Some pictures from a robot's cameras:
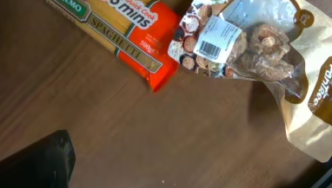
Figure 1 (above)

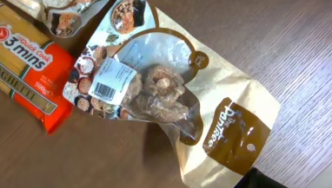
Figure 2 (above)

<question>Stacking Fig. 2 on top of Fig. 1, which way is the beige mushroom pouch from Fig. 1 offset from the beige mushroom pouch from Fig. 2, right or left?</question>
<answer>right</answer>
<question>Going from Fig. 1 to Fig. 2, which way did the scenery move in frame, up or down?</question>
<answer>down</answer>
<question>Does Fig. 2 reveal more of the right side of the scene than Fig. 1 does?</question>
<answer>yes</answer>
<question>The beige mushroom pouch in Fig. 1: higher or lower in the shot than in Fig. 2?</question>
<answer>higher</answer>
